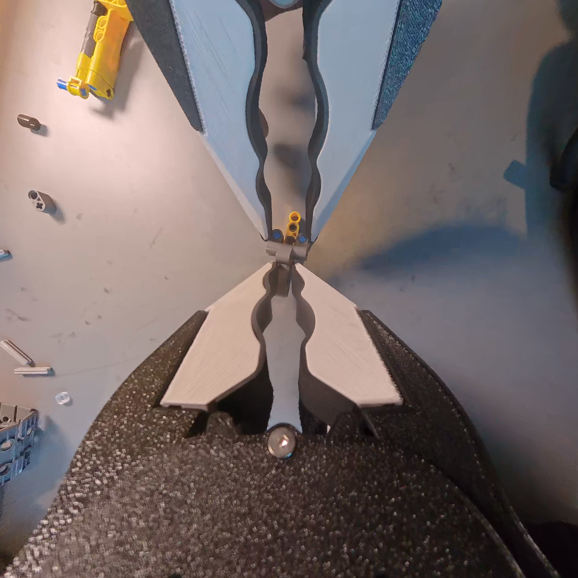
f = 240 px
| the desk at pixel (438, 312) or the small grey connector at pixel (286, 250) farther away | The desk |
| the spot at (463, 469) z distance from camera | 5.2 cm |
| the spot at (544, 427) distance from viewpoint | 16.8 cm |
| viewer distance to the spot at (535, 316) | 16.4 cm |
| depth to the spot at (217, 190) | 16.6 cm |
